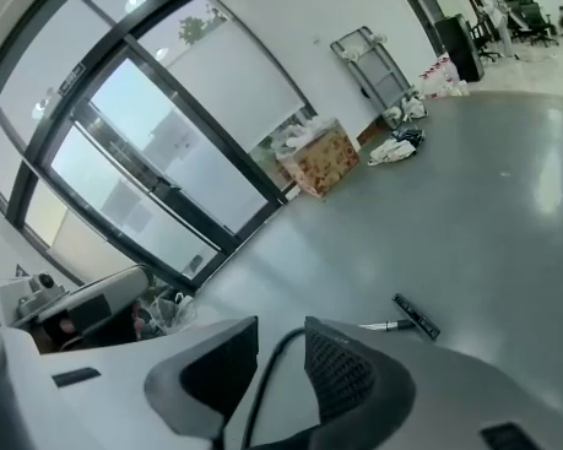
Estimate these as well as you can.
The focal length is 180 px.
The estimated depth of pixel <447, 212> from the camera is 81 cm.
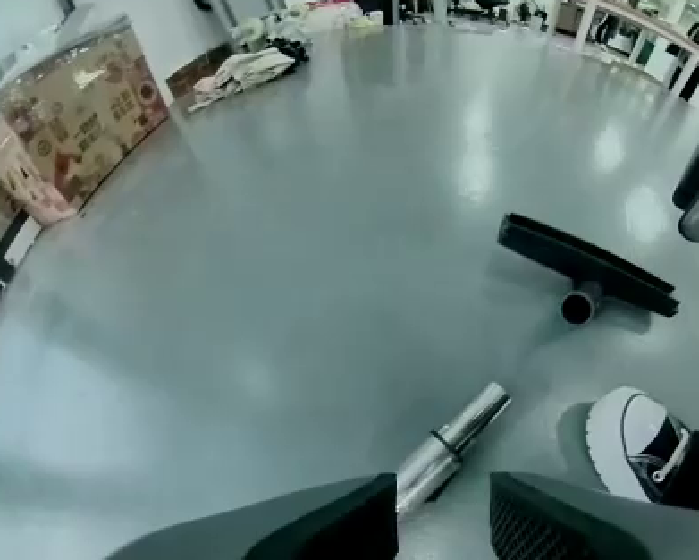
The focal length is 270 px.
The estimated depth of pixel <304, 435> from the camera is 24 cm.
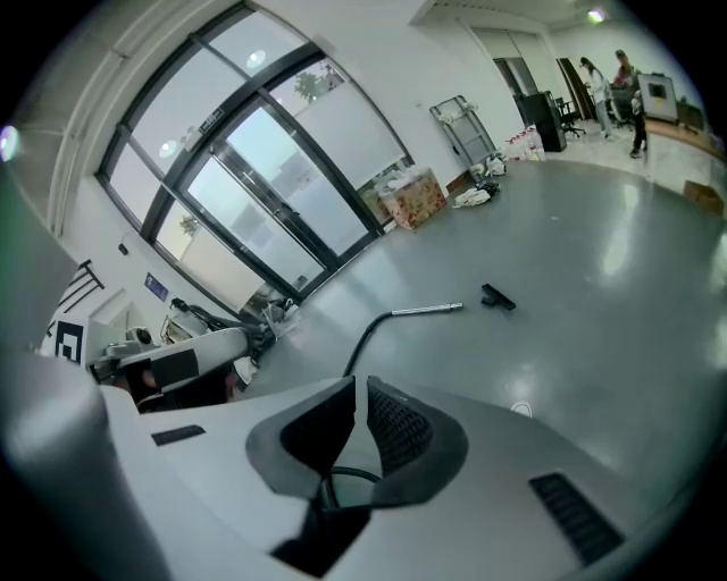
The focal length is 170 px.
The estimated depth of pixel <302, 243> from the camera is 209 cm.
